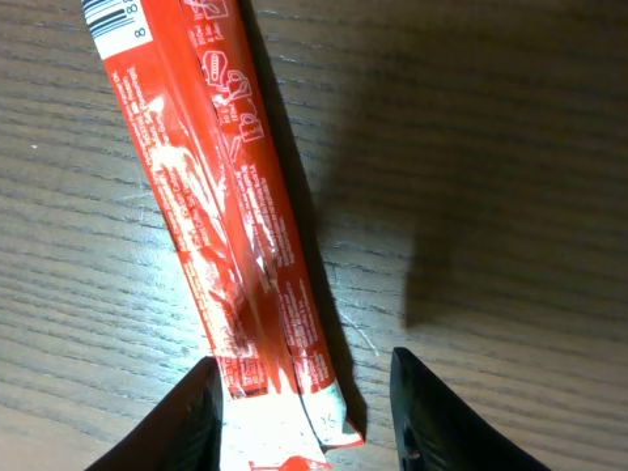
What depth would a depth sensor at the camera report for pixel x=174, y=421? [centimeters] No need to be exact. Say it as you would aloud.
six centimetres

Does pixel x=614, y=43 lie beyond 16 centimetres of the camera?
no

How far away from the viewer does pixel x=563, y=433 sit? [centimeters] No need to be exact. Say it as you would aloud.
eleven centimetres

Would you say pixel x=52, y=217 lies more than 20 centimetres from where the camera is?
no

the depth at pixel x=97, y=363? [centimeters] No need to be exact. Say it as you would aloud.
twelve centimetres

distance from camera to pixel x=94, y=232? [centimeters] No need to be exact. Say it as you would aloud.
eleven centimetres

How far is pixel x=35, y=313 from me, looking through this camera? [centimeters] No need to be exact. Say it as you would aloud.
twelve centimetres

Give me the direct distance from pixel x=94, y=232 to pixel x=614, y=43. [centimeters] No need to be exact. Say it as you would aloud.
twelve centimetres

